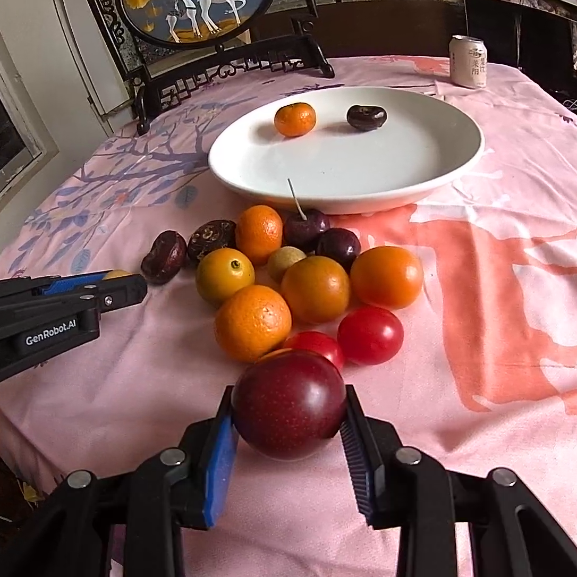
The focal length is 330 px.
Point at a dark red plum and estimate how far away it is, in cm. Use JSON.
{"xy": [289, 410], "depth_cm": 9.6}
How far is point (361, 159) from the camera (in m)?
0.267
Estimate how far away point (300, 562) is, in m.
0.103
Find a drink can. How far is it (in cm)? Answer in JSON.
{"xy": [467, 61], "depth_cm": 34.2}
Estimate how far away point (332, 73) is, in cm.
47.9
